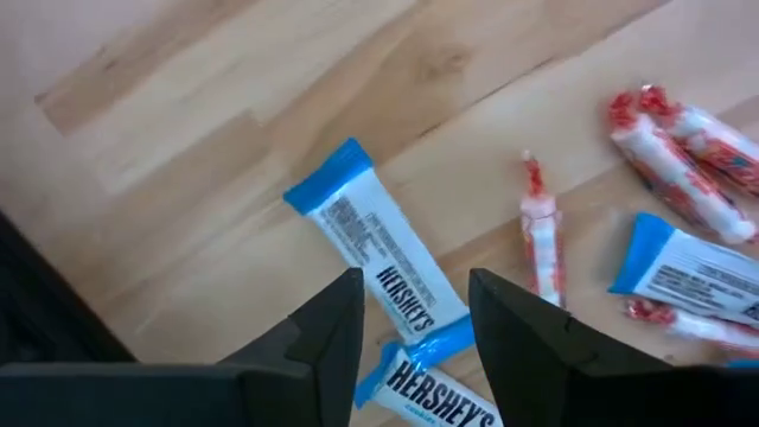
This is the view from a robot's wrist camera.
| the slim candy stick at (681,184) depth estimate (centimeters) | 13.0 |
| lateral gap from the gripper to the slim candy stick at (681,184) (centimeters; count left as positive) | -9.2 |
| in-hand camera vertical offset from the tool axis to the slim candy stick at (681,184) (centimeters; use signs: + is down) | -2.1 |
